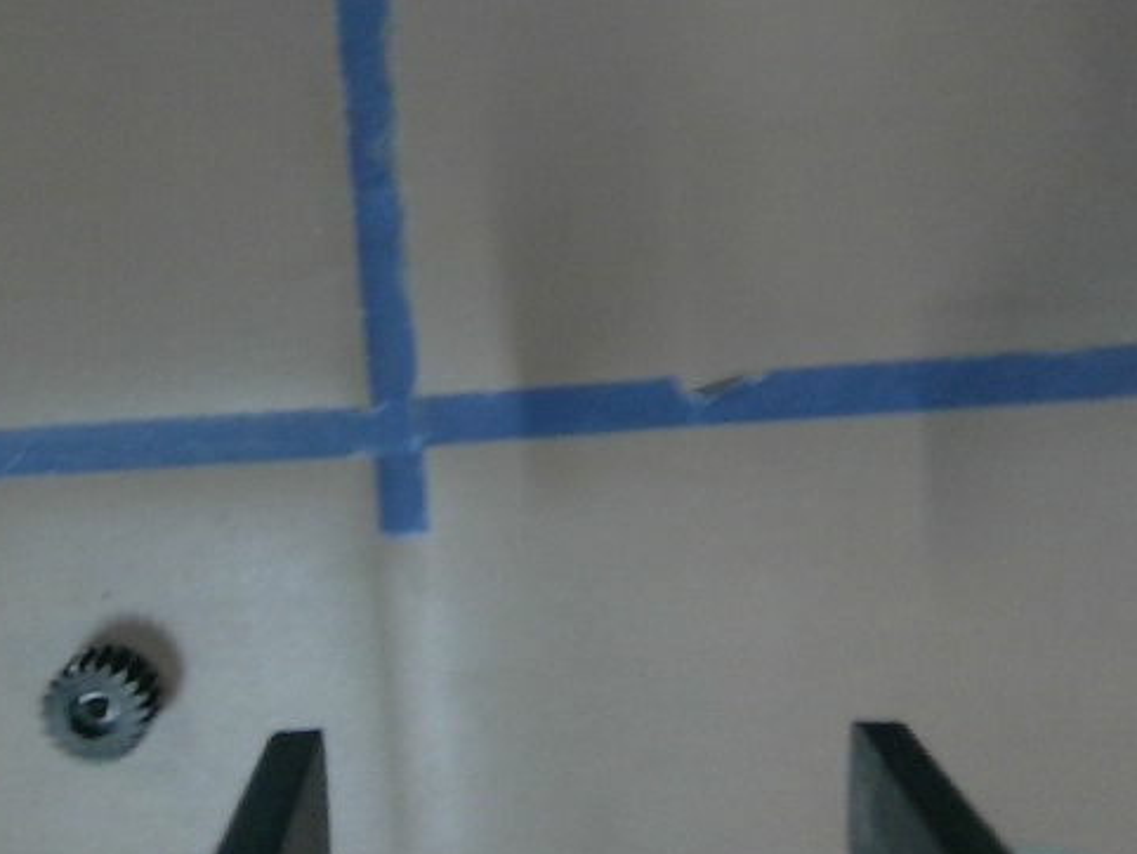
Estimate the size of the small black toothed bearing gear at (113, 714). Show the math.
Real span ≈ 2.1 cm
Endpoints: (66, 667), (140, 740)
Span in pixels = sqrt((140 - 66)^2 + (740 - 667)^2) = 104 px
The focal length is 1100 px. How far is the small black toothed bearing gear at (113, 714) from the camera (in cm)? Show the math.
Distance from the camera = focal length * real span / span in pixels = 1100 * 2.1 / 104 = 22.2 cm
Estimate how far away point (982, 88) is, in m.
0.197
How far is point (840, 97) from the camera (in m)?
0.199
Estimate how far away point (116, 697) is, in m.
0.226
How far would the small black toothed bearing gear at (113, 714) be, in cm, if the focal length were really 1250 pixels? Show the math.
Distance from the camera = focal length * real span / span in pixels = 1250 * 2.1 / 104 = 25.2 cm
